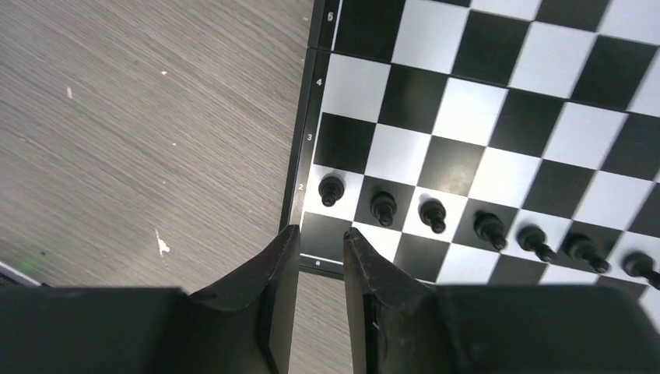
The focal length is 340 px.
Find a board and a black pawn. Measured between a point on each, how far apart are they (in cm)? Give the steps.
Board: pixel (479, 104), depth ≈ 18.1 cm
Black pawn: pixel (530, 237), depth ≈ 19.9 cm
Difference across the image ≈ 8.4 cm
Depth difference = 19.9 − 18.1 = 1.8 cm
Straight-line distance = √(difference across the image² + depth difference²) = √(8.4² + 1.8²) = 8.6 cm
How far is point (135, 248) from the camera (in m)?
0.259
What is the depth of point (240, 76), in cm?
20.5
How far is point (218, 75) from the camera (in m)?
0.207
